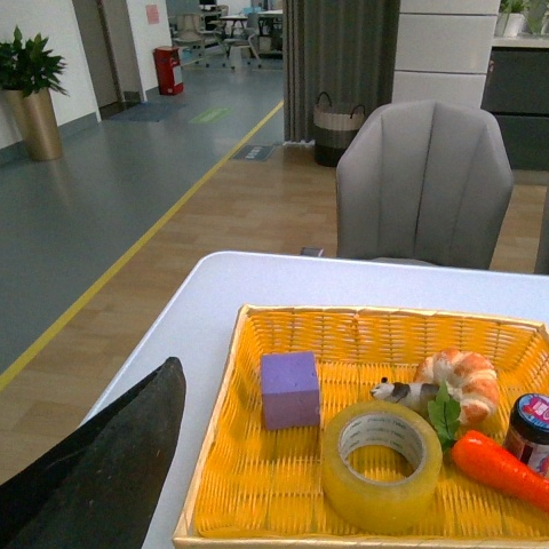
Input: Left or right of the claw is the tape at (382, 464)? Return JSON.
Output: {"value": "right"}
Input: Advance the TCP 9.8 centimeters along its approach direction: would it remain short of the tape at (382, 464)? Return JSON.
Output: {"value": true}
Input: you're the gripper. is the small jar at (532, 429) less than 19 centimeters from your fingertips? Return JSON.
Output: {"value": false}
